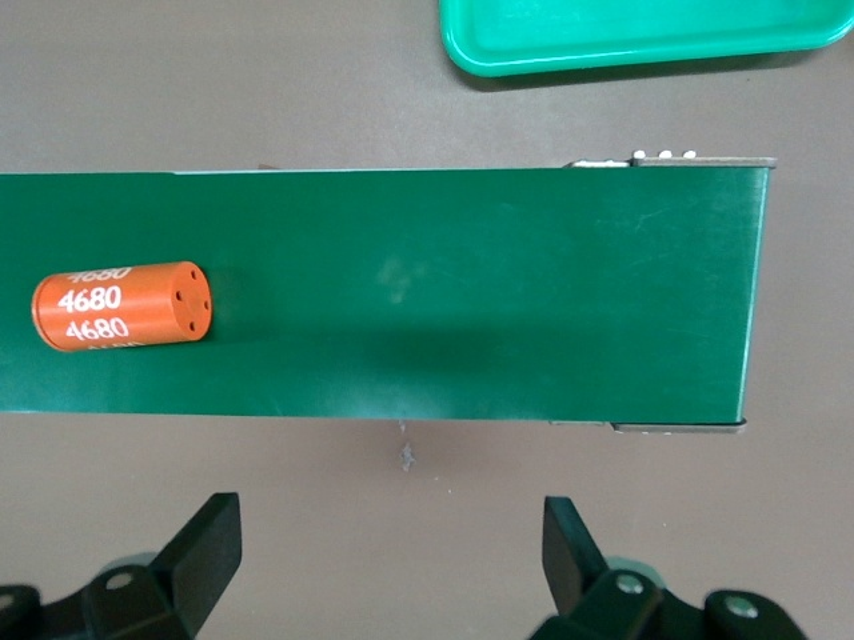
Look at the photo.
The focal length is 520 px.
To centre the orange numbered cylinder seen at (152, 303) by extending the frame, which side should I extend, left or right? left
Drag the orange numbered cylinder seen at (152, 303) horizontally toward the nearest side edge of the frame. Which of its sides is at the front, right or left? left
